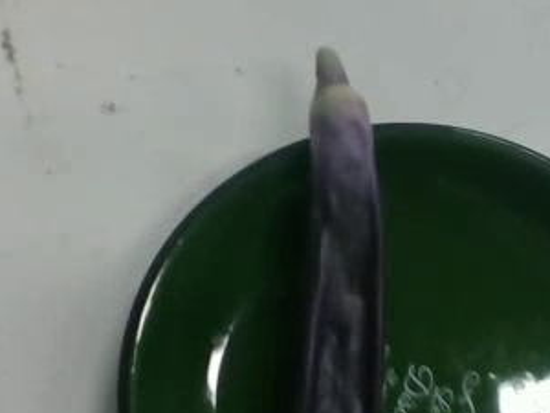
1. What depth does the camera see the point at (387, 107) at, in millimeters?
503 mm
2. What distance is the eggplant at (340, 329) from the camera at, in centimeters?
40.8 cm
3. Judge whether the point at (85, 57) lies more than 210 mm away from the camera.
yes
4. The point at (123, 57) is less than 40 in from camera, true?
yes
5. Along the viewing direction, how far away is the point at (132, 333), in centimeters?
43.0 cm
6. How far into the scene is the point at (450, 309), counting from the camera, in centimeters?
45.1 cm
